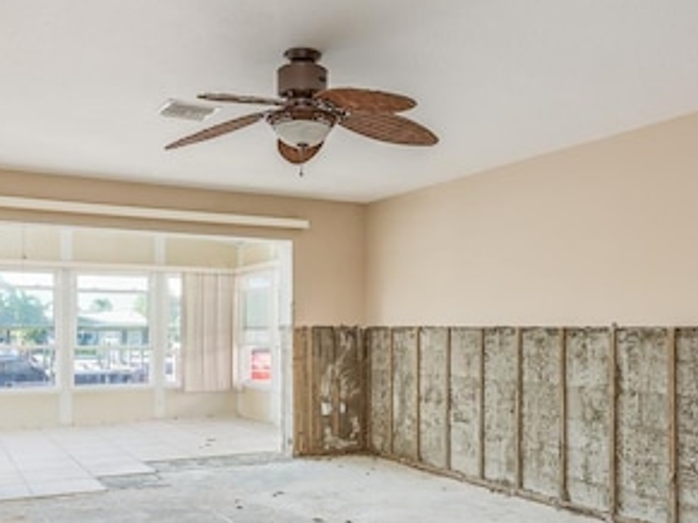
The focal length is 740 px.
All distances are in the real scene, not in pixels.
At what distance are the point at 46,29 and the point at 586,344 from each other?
166 inches

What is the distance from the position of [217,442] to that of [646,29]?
268 inches

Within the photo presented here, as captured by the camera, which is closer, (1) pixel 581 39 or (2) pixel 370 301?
(1) pixel 581 39

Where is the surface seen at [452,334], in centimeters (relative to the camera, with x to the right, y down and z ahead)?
(96, 71, 702)

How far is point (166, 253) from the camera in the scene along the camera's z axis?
37.4 ft

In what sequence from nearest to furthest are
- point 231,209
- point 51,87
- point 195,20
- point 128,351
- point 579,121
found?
point 195,20 → point 51,87 → point 579,121 → point 231,209 → point 128,351

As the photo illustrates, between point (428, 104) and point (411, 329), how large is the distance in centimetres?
327

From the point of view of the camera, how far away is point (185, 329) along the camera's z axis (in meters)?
11.5

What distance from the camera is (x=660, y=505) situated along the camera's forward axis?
5051 millimetres

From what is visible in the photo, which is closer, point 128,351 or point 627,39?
point 627,39

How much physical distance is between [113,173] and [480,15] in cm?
426

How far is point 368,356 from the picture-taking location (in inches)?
326

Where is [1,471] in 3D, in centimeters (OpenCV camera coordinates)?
(-342, 206, 697)

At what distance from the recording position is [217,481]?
6552 millimetres

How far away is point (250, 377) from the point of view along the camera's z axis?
38.1 feet

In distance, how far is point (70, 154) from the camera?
6.03 metres

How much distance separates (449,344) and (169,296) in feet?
19.0

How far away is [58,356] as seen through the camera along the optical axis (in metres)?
10.6

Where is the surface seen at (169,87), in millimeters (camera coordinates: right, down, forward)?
(-1062, -1003, 4421)

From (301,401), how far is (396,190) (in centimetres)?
244

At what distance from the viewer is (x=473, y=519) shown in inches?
209

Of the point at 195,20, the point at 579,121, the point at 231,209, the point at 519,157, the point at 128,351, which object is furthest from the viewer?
the point at 128,351

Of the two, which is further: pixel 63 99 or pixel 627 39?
pixel 63 99
